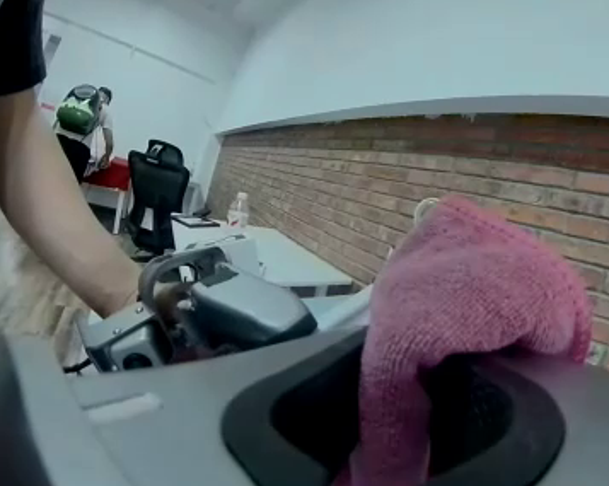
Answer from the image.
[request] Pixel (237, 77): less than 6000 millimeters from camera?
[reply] yes
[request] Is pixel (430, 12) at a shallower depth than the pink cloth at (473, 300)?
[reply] no
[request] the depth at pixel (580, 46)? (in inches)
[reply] 9.9 inches
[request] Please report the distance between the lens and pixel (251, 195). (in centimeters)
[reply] 222.4 centimeters
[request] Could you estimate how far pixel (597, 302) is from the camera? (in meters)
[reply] 0.329 meters
